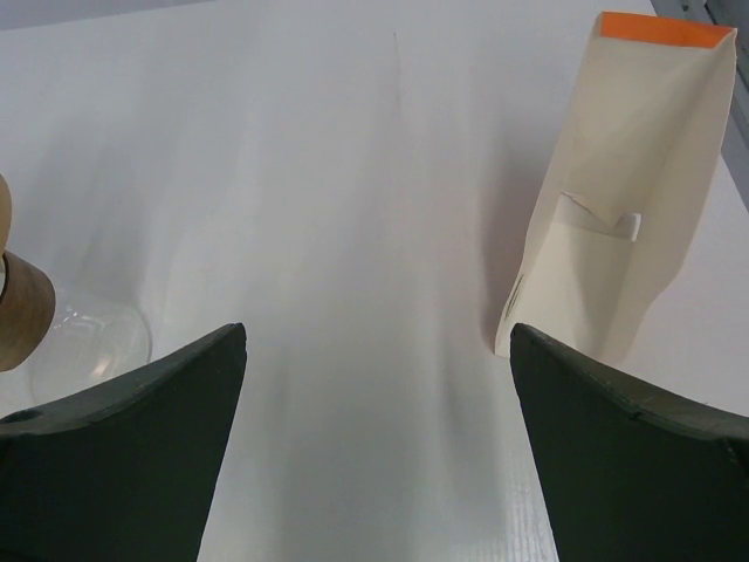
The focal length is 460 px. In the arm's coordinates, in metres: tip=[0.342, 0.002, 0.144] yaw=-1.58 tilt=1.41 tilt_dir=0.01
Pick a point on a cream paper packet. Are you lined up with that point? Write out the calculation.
Cream paper packet: pixel (614, 211)
Spot straight below the gripper: (408, 424)
Offset right in the picture ≈ 0.136 m
Offset up in the picture ≈ 0.124 m
Picture right, in the arm's axes = (cos(yaw), sin(yaw)) = (cos(-1.58), sin(-1.58)) = (-0.009, -1.000)
Picture up, in the arm's axes = (-sin(yaw), cos(yaw)) = (1.000, -0.009)
Move = offset right × picture right + offset up × picture up = 0.136 × (-0.009, -1.000) + 0.124 × (1.000, -0.009) = (0.123, -0.137) m
New position = tip + move = (0.342, 0.002) + (0.123, -0.137) = (0.465, -0.135) m
Length of the move = √(0.123² + (-0.137)²) = 0.184 m
Lined up (within 0.02 m)? 0.184 ≥ 0.02, so no
